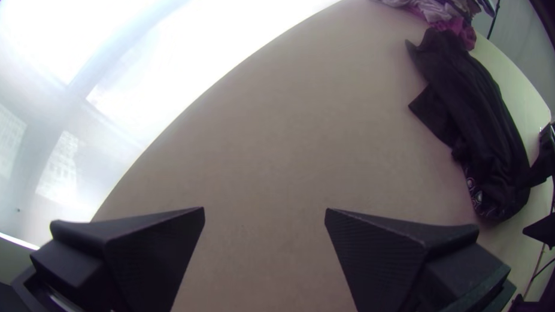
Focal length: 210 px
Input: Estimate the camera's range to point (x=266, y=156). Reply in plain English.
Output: Measured from the camera, point (x=266, y=156) is 11.3 inches away.
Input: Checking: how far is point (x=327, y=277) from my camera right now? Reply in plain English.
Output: Point (x=327, y=277) sits 8.1 inches from the camera.
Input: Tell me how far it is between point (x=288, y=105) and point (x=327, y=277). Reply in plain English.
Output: Measured in 3D, the distance from point (x=288, y=105) to point (x=327, y=277) is 9.8 inches.
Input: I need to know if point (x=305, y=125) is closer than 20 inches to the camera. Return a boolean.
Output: true
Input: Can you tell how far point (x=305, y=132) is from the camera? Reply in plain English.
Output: Relative to the camera, point (x=305, y=132) sits at a depth of 11.4 inches.
